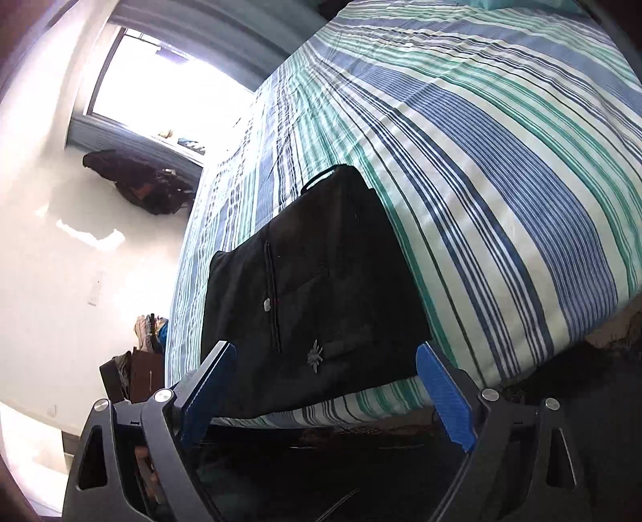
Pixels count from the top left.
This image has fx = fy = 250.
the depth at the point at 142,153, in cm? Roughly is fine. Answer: 193 cm
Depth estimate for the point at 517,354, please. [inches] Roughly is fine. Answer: 5 in
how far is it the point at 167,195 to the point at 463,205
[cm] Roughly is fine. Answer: 275 cm
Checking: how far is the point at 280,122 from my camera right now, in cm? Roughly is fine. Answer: 60 cm
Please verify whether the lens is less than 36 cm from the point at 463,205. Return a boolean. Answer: true
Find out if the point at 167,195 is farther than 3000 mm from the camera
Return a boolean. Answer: false
